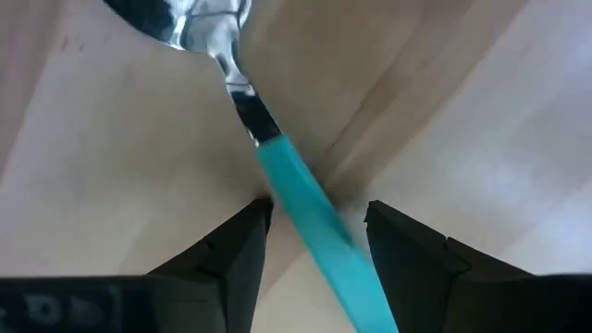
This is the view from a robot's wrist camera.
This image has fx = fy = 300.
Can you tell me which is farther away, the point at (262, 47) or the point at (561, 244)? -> point at (561, 244)
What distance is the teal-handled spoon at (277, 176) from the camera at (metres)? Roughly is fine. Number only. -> 0.10
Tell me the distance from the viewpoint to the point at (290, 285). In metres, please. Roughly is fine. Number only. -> 0.14
